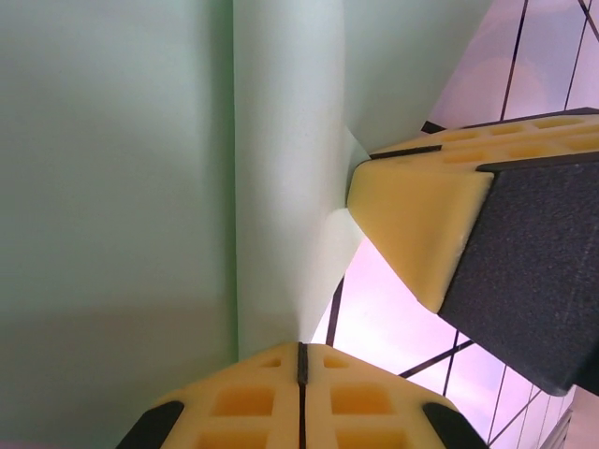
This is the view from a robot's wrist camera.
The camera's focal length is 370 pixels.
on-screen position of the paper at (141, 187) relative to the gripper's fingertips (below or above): above
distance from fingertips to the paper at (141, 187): 5.7cm
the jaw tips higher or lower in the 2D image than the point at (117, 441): higher
